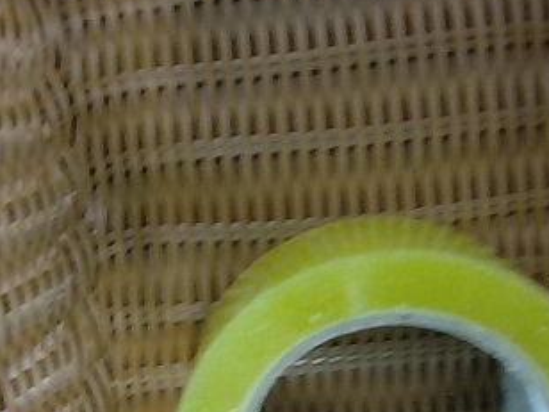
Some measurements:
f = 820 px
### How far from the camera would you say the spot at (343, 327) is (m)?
Its depth is about 0.184 metres.

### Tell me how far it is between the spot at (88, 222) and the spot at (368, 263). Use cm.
That's roughly 8.8 centimetres.

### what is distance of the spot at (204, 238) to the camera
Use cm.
Close to 23.3 centimetres.

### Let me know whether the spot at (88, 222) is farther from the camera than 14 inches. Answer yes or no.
no

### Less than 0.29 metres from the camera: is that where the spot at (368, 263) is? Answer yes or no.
yes

